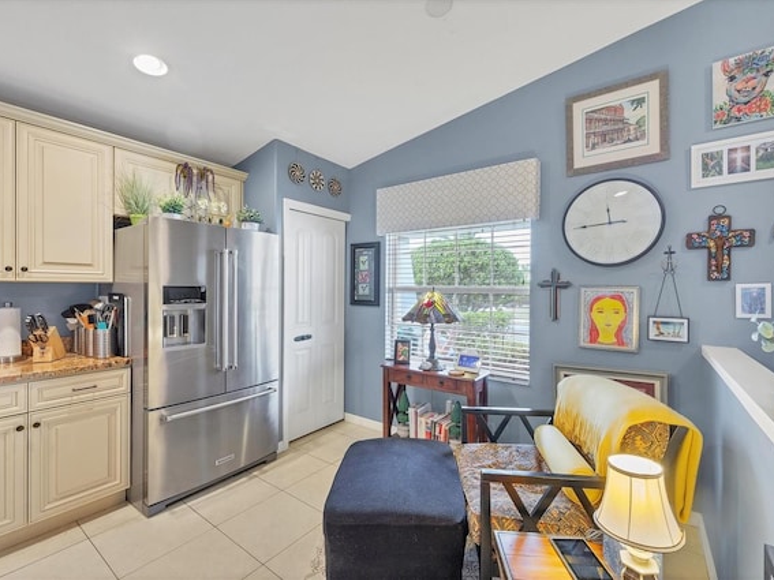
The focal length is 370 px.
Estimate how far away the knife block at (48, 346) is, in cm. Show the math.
Opposite edges: (49, 326), (49, 362)
True size ≈ 22.1 cm
Apparent size = 362 − 326 = 36 px
Distance from the camera = focal length × true size ÷ apparent size = 370 × 22.1 ÷ 36 = 227.1 cm
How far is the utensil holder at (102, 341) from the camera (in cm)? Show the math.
Opposite edges: (84, 343), (116, 343)
True size ≈ 20.5 cm
Apparent size = 116 − 84 = 32 px
Distance from the camera = focal length × true size ÷ apparent size = 370 × 20.5 ÷ 32 = 237.0 cm
